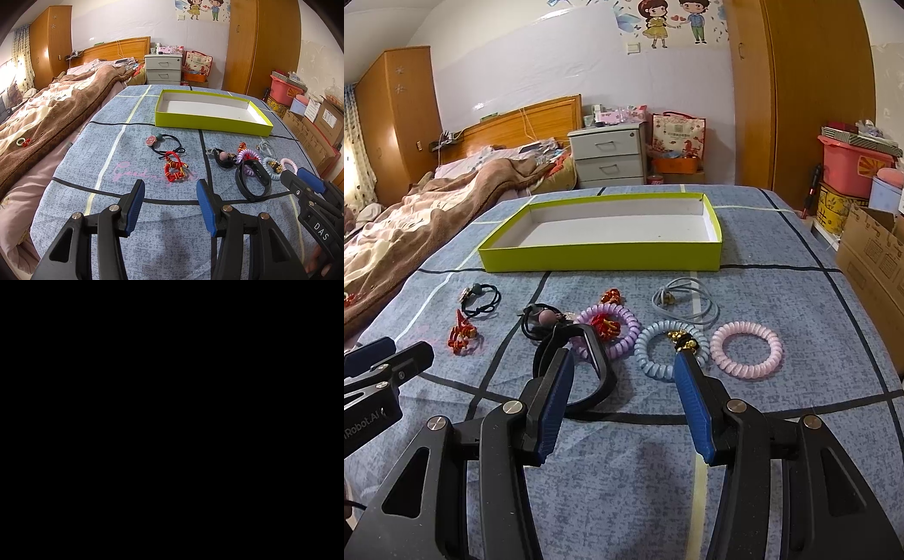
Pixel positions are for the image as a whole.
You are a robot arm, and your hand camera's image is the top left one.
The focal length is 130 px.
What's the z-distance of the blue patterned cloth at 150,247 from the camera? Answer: Approximately 108 mm.
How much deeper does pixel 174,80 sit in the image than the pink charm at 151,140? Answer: Close to 1086 mm.
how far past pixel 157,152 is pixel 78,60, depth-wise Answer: 1170 mm behind.
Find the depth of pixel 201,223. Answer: Its depth is about 130 mm.
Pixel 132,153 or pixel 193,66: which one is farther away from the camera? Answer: Pixel 193,66.
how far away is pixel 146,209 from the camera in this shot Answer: Estimated at 140 mm.
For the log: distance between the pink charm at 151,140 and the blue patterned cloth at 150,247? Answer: Roughly 164 mm in a straight line.
